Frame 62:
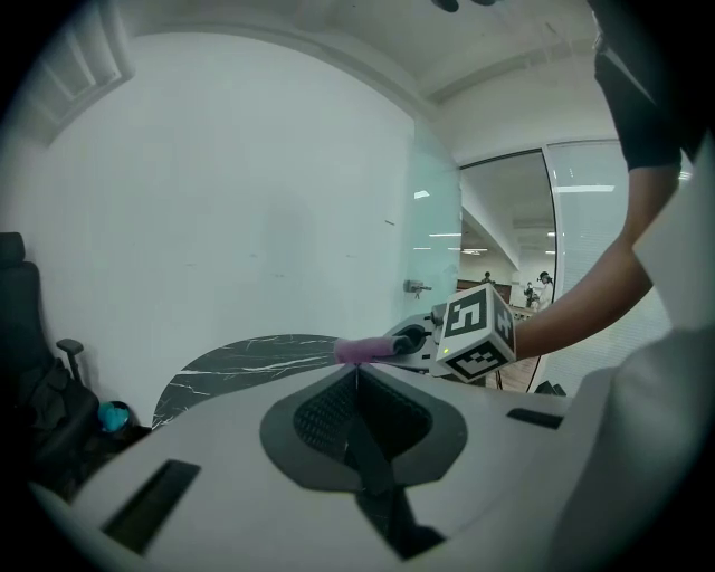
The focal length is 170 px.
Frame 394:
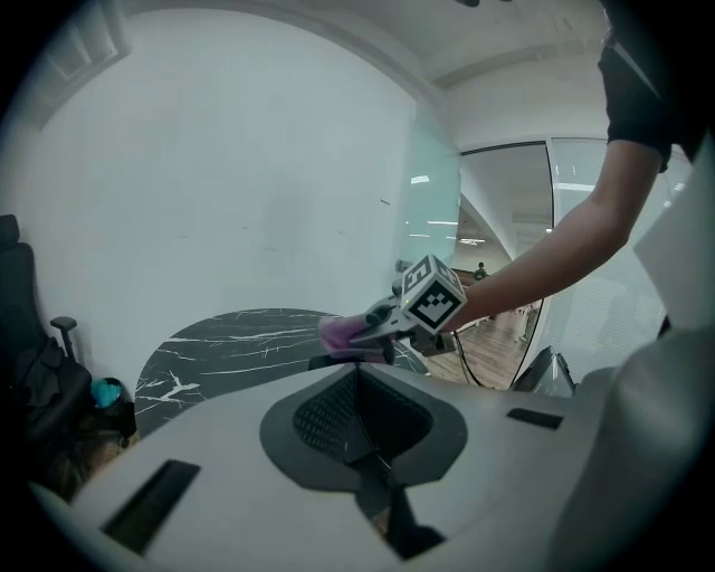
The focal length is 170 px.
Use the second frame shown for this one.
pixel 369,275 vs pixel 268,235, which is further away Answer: Comparing pixel 369,275 with pixel 268,235, the object at greater depth is pixel 369,275.
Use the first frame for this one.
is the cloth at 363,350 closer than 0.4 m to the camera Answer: Yes.
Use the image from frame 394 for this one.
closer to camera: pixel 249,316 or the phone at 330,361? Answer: The nearer to the camera, of pixel 249,316 and the phone at 330,361, is the phone at 330,361.
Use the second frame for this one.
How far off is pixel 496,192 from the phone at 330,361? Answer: A straight line from the phone at 330,361 to pixel 496,192 would be 3.204 m long.
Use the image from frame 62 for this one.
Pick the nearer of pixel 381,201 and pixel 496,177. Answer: Checking pixel 381,201 against pixel 496,177, the one with less depth is pixel 381,201.
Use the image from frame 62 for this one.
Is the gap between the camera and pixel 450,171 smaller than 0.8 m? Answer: No.
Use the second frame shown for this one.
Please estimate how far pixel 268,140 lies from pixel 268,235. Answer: The distance of pixel 268,140 from pixel 268,235 is about 0.462 m.
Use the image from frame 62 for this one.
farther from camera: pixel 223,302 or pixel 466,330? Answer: From the camera's viewpoint, the farther of pixel 223,302 and pixel 466,330 is pixel 223,302.
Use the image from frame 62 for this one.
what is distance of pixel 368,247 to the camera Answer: Judging by eye, pixel 368,247 is 0.977 m from the camera.
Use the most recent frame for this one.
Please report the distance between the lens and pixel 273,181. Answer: The depth of pixel 273,181 is 0.659 m.
